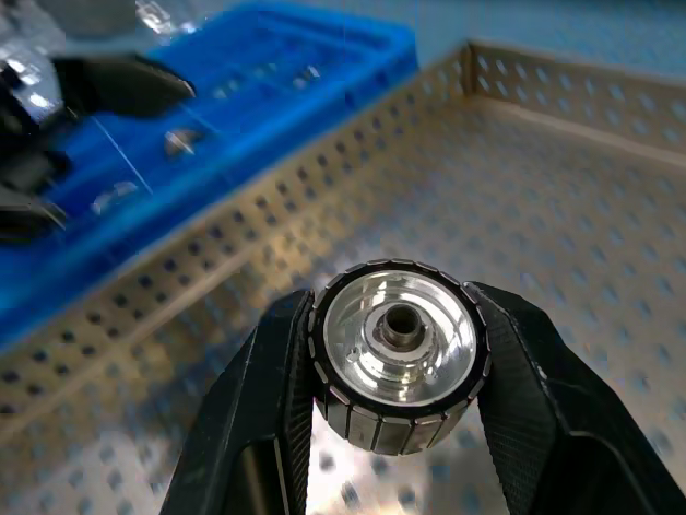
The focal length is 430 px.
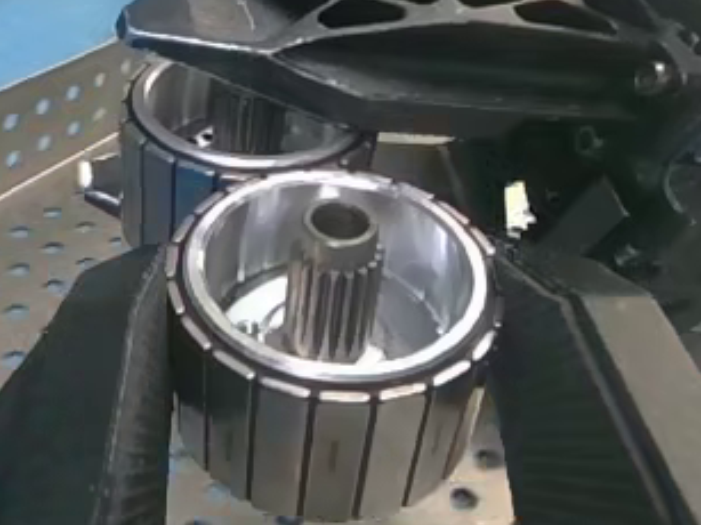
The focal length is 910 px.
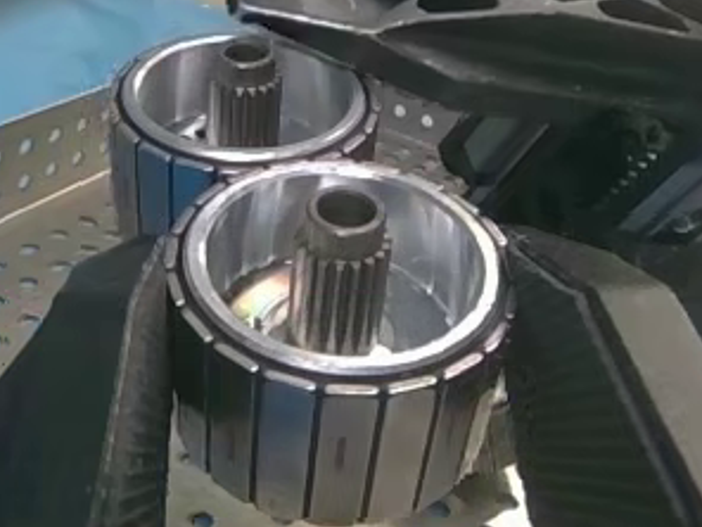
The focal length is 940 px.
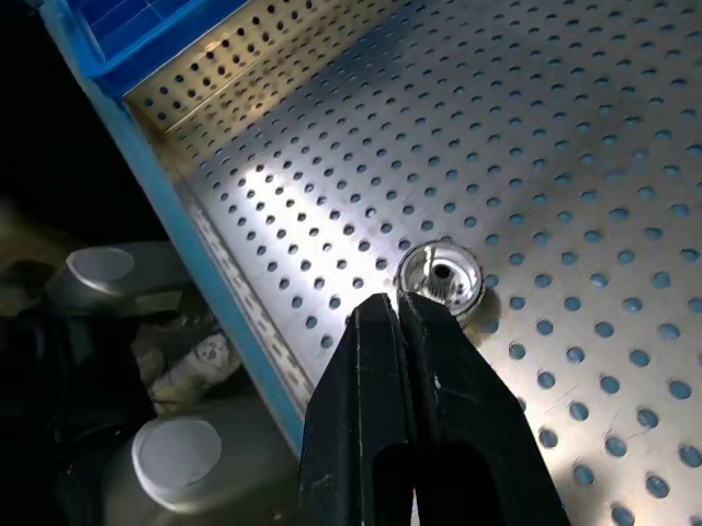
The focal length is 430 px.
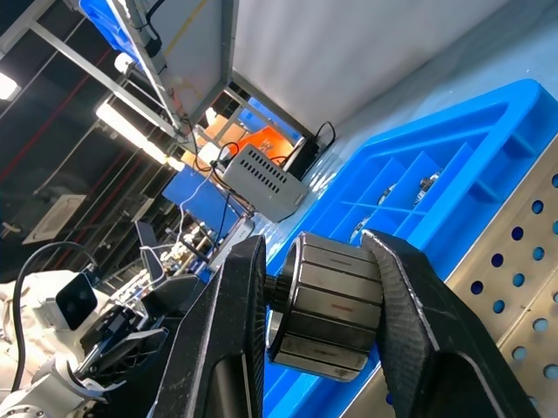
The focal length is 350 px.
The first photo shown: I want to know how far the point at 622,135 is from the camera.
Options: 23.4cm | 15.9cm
23.4cm
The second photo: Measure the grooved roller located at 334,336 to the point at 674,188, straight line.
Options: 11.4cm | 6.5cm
6.5cm
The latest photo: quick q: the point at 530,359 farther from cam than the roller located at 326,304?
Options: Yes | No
Yes
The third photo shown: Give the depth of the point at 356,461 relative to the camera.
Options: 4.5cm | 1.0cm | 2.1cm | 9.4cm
9.4cm
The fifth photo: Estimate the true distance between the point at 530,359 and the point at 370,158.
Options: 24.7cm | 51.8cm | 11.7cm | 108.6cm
24.7cm
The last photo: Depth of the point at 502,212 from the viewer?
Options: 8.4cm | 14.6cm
14.6cm
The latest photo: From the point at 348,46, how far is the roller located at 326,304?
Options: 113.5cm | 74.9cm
74.9cm
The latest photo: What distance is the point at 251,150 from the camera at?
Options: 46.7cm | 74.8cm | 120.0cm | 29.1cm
74.8cm
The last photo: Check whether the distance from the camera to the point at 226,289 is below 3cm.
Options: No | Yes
No
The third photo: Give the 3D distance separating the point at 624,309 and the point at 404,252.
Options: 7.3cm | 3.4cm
3.4cm
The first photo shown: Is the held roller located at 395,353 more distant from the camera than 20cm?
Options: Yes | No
No
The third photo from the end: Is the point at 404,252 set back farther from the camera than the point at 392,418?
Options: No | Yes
Yes
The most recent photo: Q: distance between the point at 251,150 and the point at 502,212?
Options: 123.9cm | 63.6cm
63.6cm
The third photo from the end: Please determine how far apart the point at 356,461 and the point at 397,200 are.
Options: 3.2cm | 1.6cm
3.2cm
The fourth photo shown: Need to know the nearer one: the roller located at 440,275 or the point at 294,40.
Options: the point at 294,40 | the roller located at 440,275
the roller located at 440,275
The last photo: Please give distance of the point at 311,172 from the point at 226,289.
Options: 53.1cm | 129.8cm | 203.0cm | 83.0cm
83.0cm
